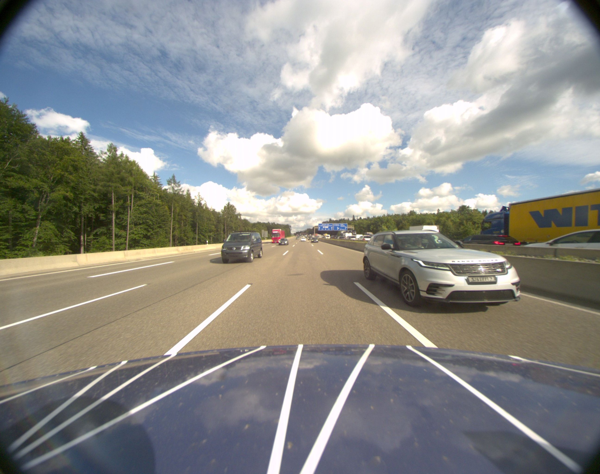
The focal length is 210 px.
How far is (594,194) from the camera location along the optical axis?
11755 millimetres

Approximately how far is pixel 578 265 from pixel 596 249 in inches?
97.7

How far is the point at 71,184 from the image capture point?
111 ft

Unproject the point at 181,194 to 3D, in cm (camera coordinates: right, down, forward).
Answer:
(-3910, -1449, 6868)

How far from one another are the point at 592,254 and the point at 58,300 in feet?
52.9

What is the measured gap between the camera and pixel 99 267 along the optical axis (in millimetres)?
13946

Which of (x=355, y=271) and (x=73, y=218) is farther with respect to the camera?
(x=73, y=218)

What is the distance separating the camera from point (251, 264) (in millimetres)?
13245

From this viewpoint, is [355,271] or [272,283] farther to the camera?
[355,271]

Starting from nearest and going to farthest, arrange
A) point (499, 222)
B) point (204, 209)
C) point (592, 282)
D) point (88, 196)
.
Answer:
point (592, 282), point (499, 222), point (88, 196), point (204, 209)

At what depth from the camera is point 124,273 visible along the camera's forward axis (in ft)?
35.9

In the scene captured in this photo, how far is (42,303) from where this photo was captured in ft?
19.4

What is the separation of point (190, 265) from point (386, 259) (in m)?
12.4

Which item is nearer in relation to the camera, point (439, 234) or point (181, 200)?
point (439, 234)

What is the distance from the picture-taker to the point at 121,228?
54.0 metres

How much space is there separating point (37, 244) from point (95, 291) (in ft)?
145

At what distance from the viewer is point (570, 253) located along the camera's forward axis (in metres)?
6.96

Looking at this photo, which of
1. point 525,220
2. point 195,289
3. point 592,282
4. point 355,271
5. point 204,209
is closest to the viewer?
point 592,282

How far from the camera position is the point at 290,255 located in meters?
18.9

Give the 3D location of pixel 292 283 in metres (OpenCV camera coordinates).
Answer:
(-0.30, 1.59, 7.62)

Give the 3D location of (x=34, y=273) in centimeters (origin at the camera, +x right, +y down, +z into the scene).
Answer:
(-1397, 181, 1106)

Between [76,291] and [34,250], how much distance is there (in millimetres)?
41921

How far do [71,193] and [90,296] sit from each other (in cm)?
3928
